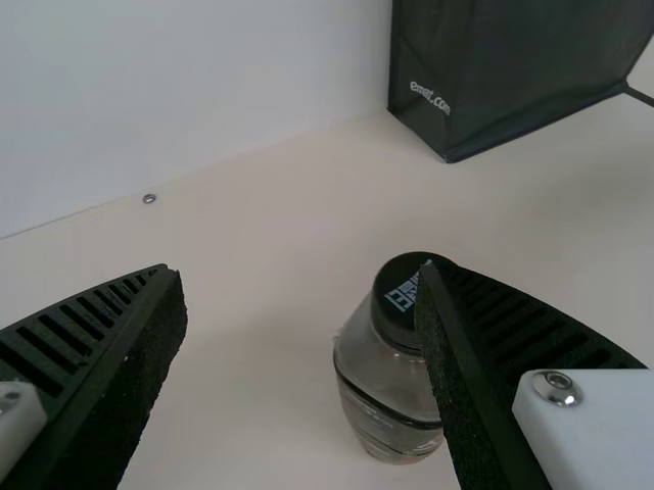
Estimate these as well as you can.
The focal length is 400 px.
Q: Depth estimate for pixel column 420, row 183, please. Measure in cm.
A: Its depth is about 43.0 cm.
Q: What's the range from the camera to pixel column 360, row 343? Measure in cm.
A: 17.5 cm or so.
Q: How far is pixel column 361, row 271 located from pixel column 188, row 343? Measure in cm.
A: roughly 16.0 cm
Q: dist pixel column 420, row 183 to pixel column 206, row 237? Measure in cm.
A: roughly 23.1 cm
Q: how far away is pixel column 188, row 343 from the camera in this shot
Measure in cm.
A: It's about 32.8 cm away.
